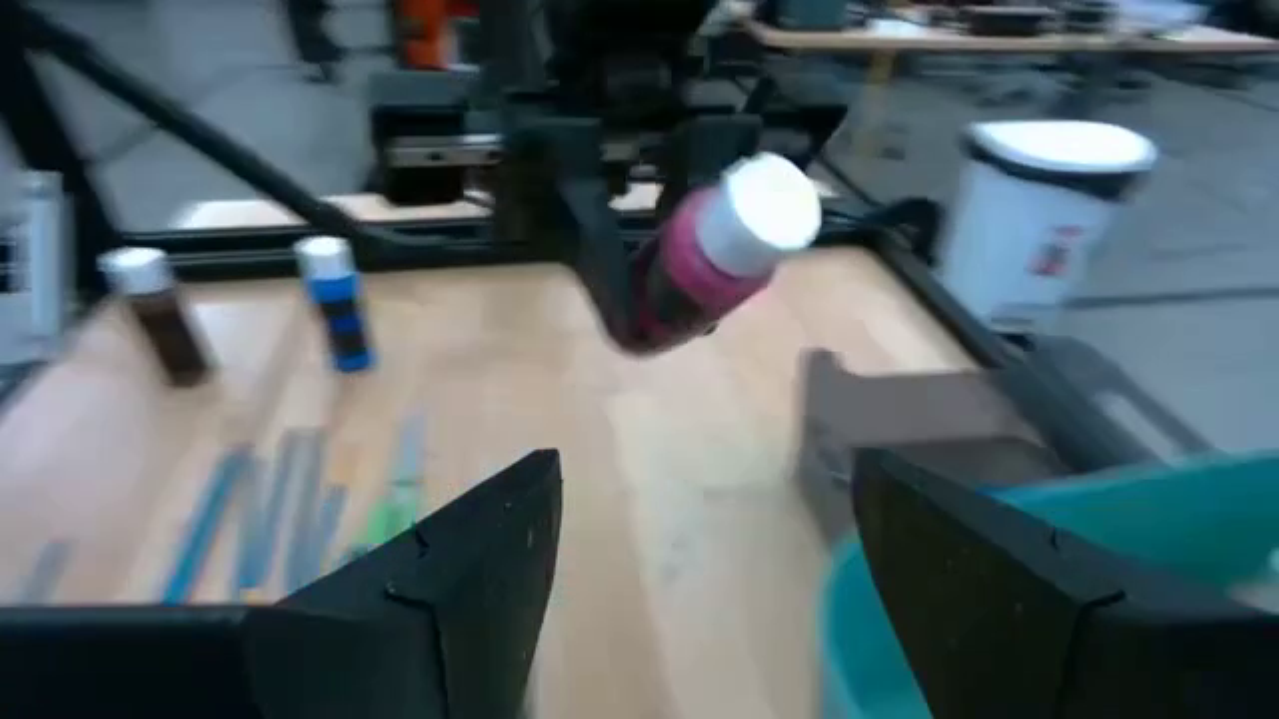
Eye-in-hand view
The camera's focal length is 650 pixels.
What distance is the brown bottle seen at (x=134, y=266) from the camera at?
Close to 0.417 m.
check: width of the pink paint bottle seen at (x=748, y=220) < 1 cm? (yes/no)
No
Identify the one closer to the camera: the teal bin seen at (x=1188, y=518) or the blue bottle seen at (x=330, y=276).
I'd say the teal bin.
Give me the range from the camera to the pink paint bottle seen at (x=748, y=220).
The depth is 0.157 m.
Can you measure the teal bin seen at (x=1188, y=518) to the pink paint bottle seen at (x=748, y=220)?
roughly 0.274 m
